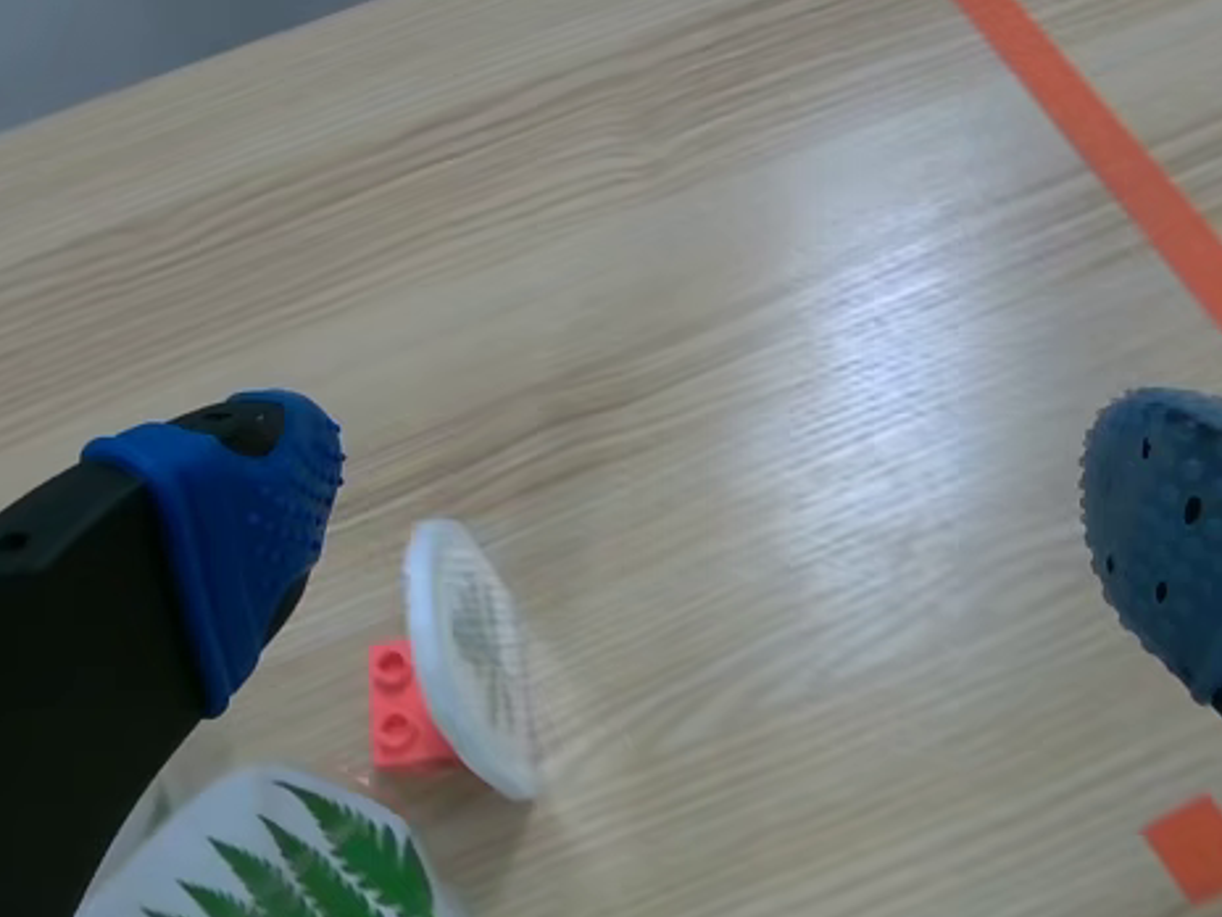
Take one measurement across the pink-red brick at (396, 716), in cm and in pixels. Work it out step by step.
Actual size ≈ 3.3 cm
Edges: (369, 653), (420, 772)
Size in pixels = √((420 − 369)² + (772 − 653)²) = 129 px
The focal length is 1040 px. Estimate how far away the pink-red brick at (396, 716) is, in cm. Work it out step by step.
Depth = focal length × actual size ÷ size in pixels = 1040 × 3.3 ÷ 129 = 26.6 cm
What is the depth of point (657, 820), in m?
0.26
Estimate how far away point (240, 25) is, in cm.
99.1
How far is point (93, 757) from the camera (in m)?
0.08
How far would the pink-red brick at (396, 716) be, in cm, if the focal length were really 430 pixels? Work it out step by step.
Depth = focal length × actual size ÷ size in pixels = 430 × 3.3 ÷ 129 = 11.0 cm
